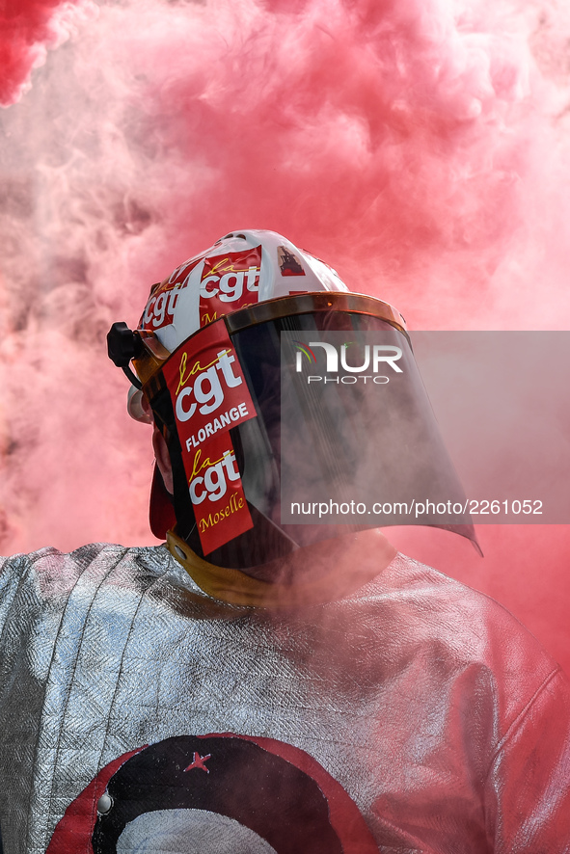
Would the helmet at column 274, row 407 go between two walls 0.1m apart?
no
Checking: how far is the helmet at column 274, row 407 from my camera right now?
roughly 1.041m
